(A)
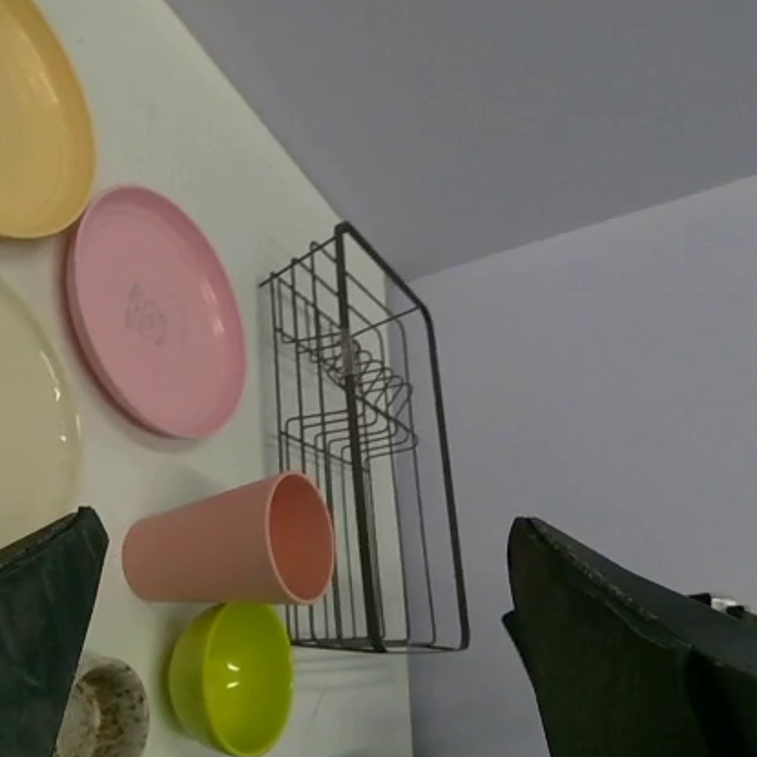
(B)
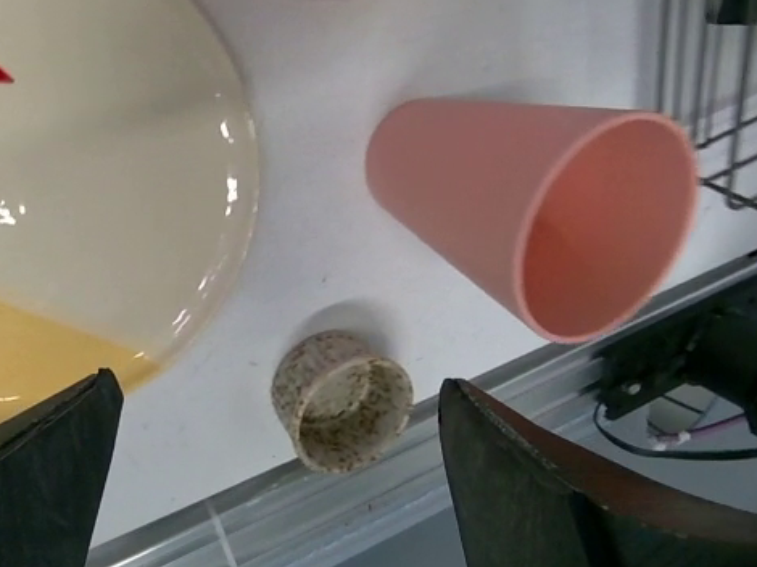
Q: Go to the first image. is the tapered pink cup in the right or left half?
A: left
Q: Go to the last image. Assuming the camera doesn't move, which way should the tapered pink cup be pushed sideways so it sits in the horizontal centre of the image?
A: left
